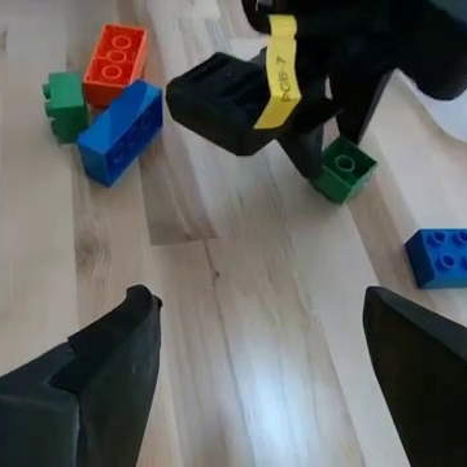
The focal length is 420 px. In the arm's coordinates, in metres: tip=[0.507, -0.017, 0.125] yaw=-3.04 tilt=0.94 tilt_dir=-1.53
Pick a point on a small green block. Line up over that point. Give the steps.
Small green block: pixel (66, 110)
Spot straight below the gripper: (221, 405)
Error right in the picture: about -0.102 m
Error up in the picture: about 0.164 m
Picture right, in the arm's axes = (cos(yaw), sin(yaw)) = (cos(-3.04), sin(-3.04)) = (-0.995, -0.101)
Picture up, in the arm's axes = (-sin(yaw), cos(yaw)) = (0.101, -0.995)
Move = error right * picture right + error up * picture up = -0.102 * (-0.995, -0.101) + 0.164 * (0.101, -0.995) = (0.118, -0.153) m
New position = tip + move = (0.507, -0.017) + (0.118, -0.153) = (0.625, -0.170) m
Length of the move = sqrt(0.118^2 + (-0.153)^2) = 0.193 m
Lined up before the move (within 0.02 m)? 0.193 >= 0.02, so no
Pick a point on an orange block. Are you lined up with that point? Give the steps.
Orange block: pixel (118, 57)
Spot straight below the gripper: (221, 405)
Error right in the picture: about -0.079 m
Error up in the picture: about 0.228 m
Picture right, in the arm's axes = (cos(yaw), sin(yaw)) = (cos(-3.04), sin(-3.04)) = (-0.995, -0.101)
Picture up, in the arm's axes = (-sin(yaw), cos(yaw)) = (0.101, -0.995)
Move = error right * picture right + error up * picture up = -0.079 * (-0.995, -0.101) + 0.228 * (0.101, -0.995) = (0.102, -0.219) m
New position = tip + move = (0.507, -0.017) + (0.102, -0.219) = (0.609, -0.236) m
Length of the move = sqrt(0.102^2 + (-0.219)^2) = 0.242 m
Lined up (within 0.02 m)? 0.242 >= 0.02, so no
